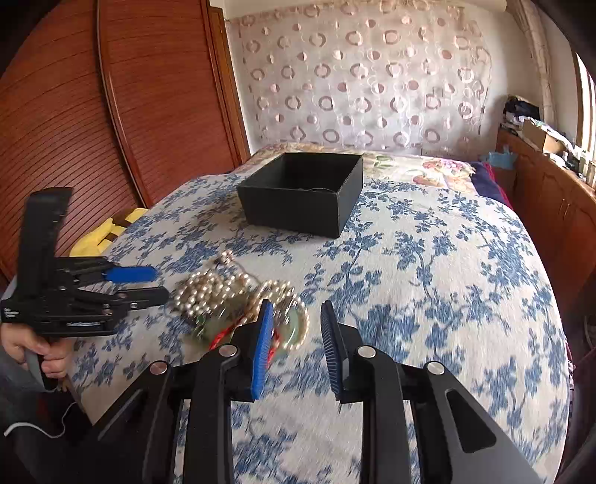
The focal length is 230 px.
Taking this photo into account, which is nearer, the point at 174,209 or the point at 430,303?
the point at 430,303

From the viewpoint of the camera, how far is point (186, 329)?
0.611ft

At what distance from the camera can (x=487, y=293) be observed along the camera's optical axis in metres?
0.161

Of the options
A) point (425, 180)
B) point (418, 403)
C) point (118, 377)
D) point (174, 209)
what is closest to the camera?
point (418, 403)

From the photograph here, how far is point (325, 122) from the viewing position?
6.151 feet

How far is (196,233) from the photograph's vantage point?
307 mm

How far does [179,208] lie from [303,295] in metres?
0.317

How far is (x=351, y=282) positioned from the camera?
0.204m

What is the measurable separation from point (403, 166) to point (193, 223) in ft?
3.640

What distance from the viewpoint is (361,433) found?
0.349ft

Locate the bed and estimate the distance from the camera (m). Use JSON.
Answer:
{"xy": [428, 261], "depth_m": 0.207}

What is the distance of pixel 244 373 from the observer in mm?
68

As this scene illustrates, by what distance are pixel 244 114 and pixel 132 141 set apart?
1683 mm

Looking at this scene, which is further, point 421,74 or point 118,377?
point 421,74

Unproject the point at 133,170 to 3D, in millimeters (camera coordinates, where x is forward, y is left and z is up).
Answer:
(736, 684, 337)

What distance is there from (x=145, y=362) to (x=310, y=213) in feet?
0.745

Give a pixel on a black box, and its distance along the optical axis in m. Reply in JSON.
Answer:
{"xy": [301, 194], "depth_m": 0.232}

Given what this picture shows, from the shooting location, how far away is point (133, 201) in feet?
2.615

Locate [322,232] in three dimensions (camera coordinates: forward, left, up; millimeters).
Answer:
(254, -28, 21)
